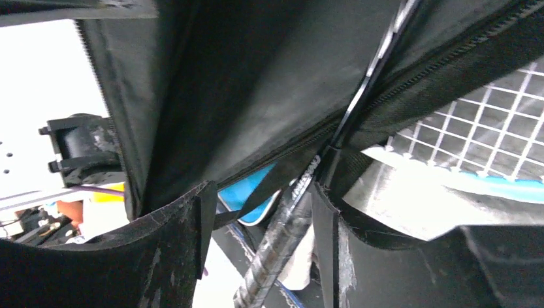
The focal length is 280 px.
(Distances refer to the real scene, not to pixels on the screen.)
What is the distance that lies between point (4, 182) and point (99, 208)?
387 millimetres

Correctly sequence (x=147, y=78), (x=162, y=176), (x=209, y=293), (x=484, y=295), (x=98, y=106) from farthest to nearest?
(x=98, y=106) > (x=209, y=293) > (x=162, y=176) > (x=147, y=78) > (x=484, y=295)

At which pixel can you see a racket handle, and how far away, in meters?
(273, 255), 0.192 meters

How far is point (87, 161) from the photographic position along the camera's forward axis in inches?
13.06

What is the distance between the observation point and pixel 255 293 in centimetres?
21.6

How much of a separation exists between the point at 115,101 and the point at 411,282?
14.4cm

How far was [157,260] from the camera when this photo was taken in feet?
0.246

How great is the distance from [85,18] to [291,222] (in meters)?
0.141

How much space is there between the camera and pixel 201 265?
0.387 feet

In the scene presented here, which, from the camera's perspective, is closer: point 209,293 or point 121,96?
point 121,96

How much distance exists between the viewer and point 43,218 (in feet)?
3.918

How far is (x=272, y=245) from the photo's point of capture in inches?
7.43

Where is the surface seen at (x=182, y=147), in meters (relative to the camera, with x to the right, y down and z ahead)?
(-0.076, -0.006, 0.243)

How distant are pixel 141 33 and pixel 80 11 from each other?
0.98 inches

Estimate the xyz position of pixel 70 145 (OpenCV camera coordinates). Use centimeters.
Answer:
(-23.7, -1.0, 33.2)

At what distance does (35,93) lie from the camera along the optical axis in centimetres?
54.6

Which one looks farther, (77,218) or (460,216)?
(77,218)

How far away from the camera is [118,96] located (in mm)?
138
